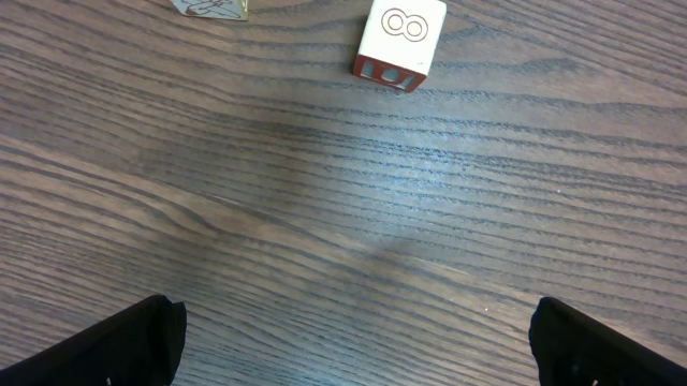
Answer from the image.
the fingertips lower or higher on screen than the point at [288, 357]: higher
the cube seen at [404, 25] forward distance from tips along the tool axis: 3.4 in
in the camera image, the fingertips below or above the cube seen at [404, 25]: below
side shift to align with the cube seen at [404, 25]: 1.0 in to the right
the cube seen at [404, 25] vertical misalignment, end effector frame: 2.8 in up
